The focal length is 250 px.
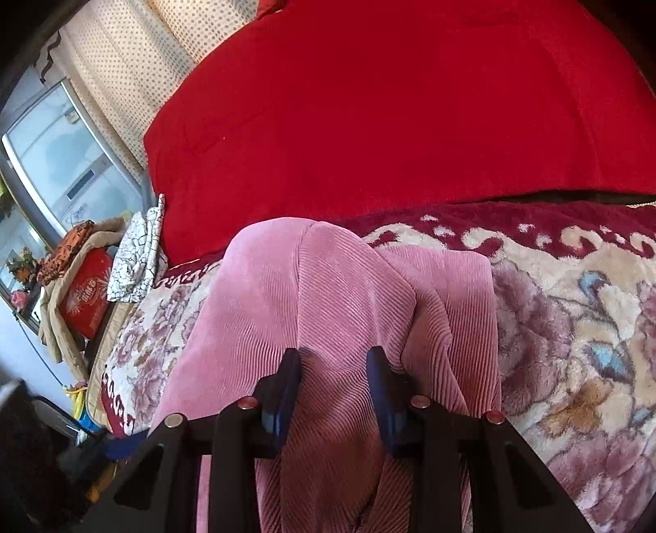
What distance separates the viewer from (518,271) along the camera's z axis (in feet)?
0.557

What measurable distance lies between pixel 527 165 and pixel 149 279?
883mm

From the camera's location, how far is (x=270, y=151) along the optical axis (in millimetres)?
388

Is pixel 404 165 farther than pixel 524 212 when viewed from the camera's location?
Yes

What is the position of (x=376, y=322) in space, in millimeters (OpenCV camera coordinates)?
(20, 16, 115)

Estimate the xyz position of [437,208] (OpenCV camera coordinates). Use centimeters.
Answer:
(12.6, -9.7, 27.4)

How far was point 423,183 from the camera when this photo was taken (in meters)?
0.287

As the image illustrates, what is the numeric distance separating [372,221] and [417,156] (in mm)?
107

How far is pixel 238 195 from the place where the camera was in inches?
17.79

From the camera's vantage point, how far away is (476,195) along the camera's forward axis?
255mm

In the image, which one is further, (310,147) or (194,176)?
(194,176)

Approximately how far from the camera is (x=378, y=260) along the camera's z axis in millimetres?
126

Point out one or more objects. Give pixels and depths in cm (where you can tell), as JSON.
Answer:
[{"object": "red cushion", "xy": [390, 115], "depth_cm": 27.6}, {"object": "floral blanket", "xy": [574, 312]}]

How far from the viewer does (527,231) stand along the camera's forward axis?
188 mm

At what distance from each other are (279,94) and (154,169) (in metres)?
0.581

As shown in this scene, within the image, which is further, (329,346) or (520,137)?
(520,137)

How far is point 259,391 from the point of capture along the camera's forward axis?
8.0cm

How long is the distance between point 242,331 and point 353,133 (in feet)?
1.033
